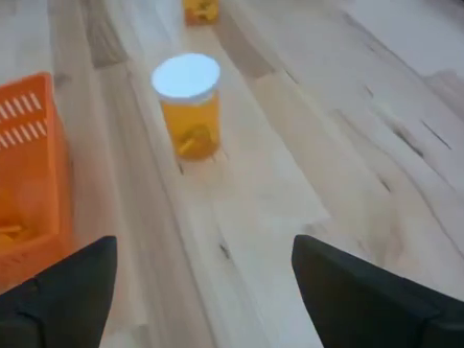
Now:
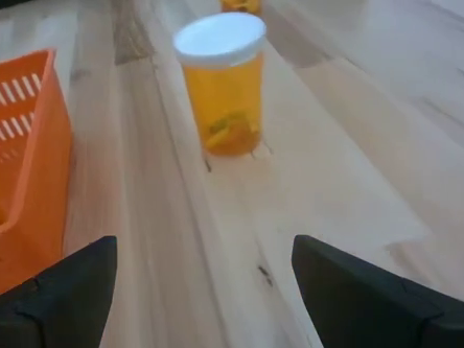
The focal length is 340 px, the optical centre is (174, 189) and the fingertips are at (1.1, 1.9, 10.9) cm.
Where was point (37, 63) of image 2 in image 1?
[35, 86]
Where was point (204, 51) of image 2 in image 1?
[175, 93]
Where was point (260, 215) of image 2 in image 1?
[221, 207]
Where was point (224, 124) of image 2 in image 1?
[191, 135]
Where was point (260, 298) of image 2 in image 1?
[222, 269]
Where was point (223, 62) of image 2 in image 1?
[189, 102]
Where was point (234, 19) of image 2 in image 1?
[197, 61]
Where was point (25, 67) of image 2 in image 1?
[24, 89]
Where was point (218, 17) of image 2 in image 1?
[185, 58]
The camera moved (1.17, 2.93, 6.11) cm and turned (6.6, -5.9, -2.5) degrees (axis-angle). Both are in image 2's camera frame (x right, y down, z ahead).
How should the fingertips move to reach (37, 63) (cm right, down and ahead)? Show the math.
Match in image 1: (35, 86)
Lens distortion: small
Without the rotation = (35, 86) rotated by (-6.6, 5.9, 2.5) degrees = (81, 125)
Parallax in y = 125 - 63 = 62 px
Pixels from centre = 125 - 189 = -64 px
Depth = (focal length × move down - pixels from centre × move ahead) / parallax = (340 × 2.93 - (-64) × 6.11) / 62 = (996.2 - (-391.04)) / 62 = 1387.24 / 62 = 22.4 cm
Right of the camera ≈ -9.2 cm
Down from the camera ≈ -8.4 cm
Offset = (right, down, depth) - fingertips = (-9.2, -8.4, 22.4) - (1.1, 1.9, 10.9) = (-10.3, -10.3, 11.5) cm
Between the fingers? no
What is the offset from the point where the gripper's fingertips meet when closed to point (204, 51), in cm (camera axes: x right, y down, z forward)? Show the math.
Match in image 1: (175, 93)
Lens distortion: small
Without the rotation = (175, 93) rotated by (-6.6, 5.9, 2.5) degrees = (213, 135)
Parallax in y = 135 - 51 = 84 px
Pixels from centre = 135 - 189 = -54 px
Depth = (focal length × move down - pixels from centre × move ahead) / parallax = (340 × 2.93 - (-54) × 6.11) / 84 = (996.2 - (-329.94)) / 84 = 1326.14 / 84 = 15.8 cm
Right of the camera = (x - centre x) × depth / focal length = (204 - 174) × 15.8 / 340 = 1.4 cm
Down from the camera = (y - centre y) × depth / focal length = (51 - 189) × 15.8 / 340 = -6.4 cm
Offset = (right, down, depth) - fingertips = (1.4, -6.4, 15.8) - (1.1, 1.9, 10.9) = (0.3, -8.3, 4.9) cm
Between the fingers? no
